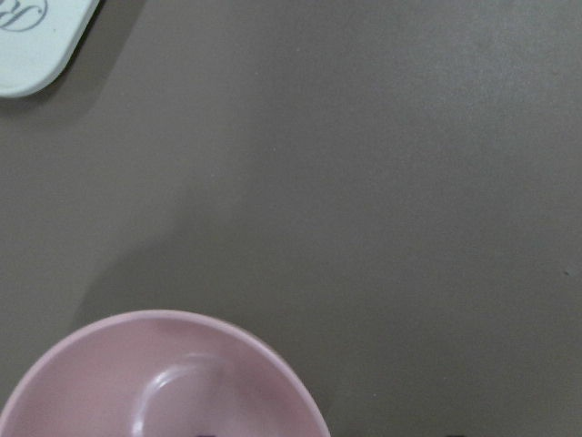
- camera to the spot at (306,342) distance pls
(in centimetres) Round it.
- ~21cm
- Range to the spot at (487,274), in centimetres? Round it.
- ~21cm
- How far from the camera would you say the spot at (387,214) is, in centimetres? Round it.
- ~21cm
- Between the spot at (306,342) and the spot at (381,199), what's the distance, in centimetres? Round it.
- ~8cm
